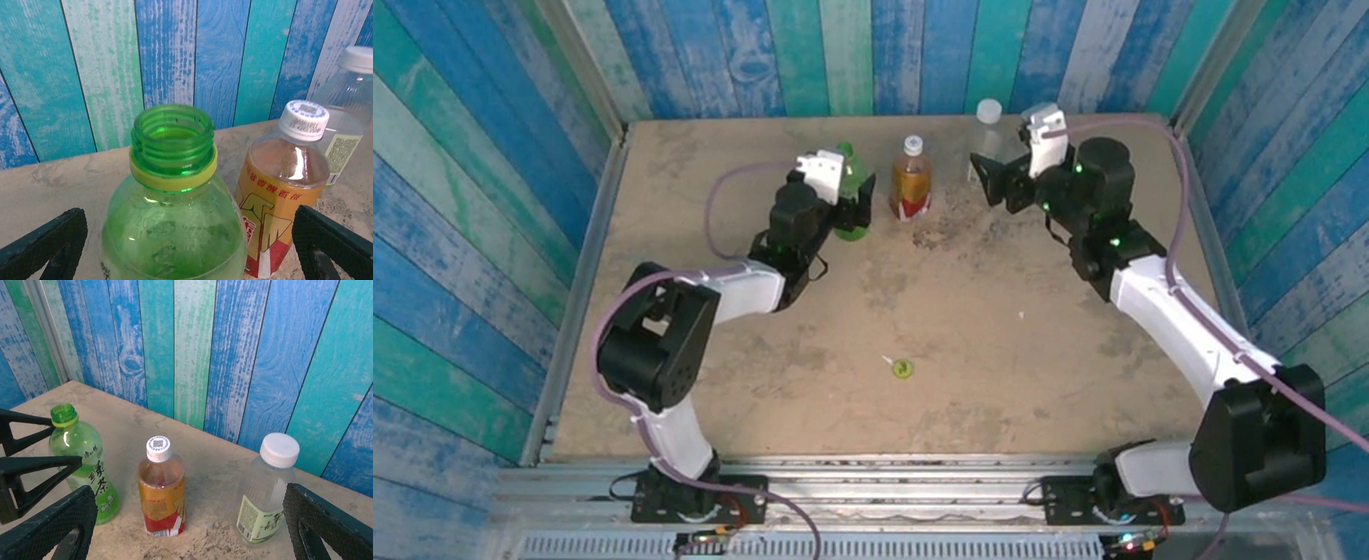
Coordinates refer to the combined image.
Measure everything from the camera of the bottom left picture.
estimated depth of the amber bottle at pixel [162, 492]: 0.289 metres
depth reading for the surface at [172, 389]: 0.594 metres
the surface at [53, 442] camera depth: 0.283 metres
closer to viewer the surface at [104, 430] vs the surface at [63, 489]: the surface at [63, 489]
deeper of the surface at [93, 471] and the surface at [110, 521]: the surface at [110, 521]
